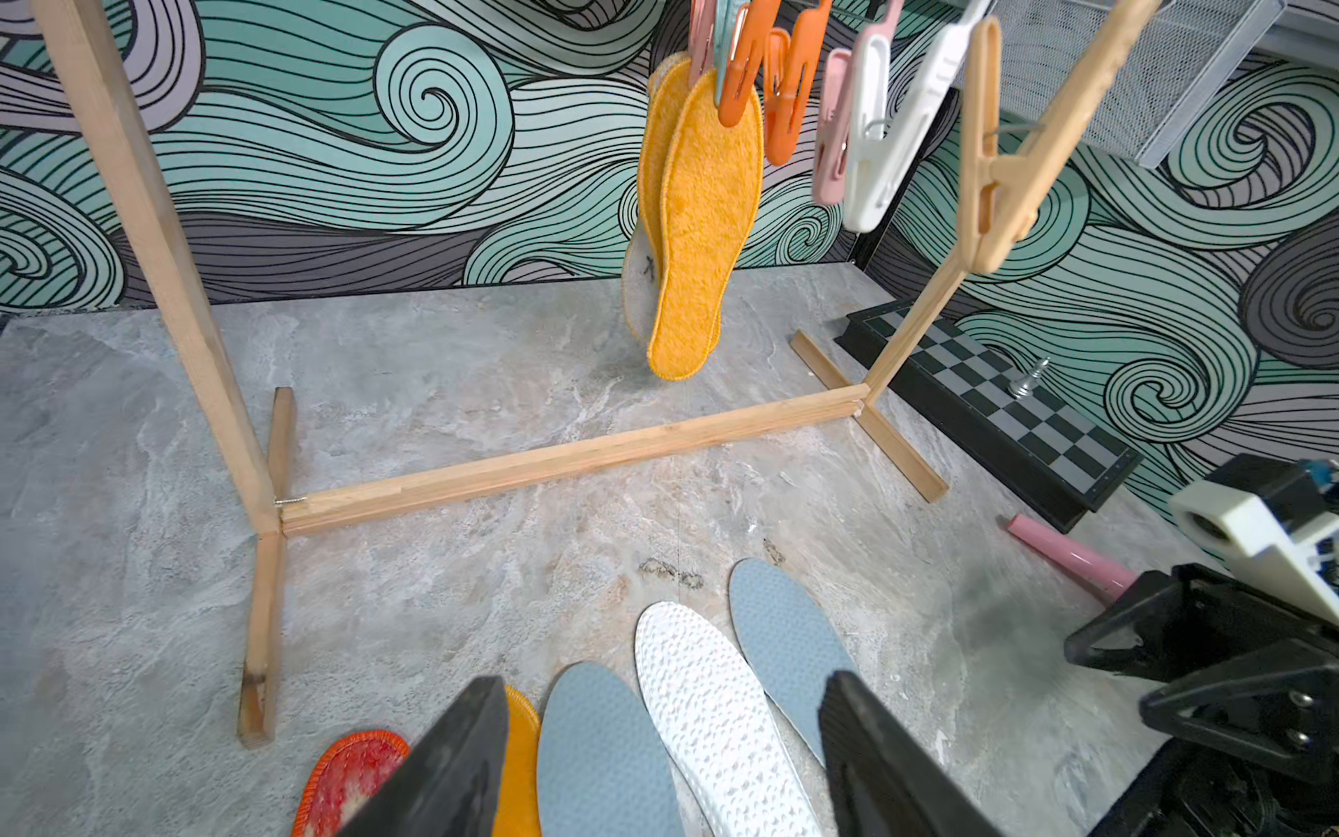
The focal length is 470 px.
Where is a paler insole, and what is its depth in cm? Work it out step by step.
Position in the image: (704, 695)
Edges: (666, 749), (767, 707)
Size in pixels = √((767 − 666)² + (749 − 707)²) = 109 px
Physical size ≈ 7.8 cm
Depth = focal length × physical size ÷ size in pixels = 470 × 7.8 ÷ 109 = 33.6 cm
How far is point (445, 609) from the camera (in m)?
0.340
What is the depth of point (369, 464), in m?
0.405
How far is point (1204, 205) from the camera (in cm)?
56.3
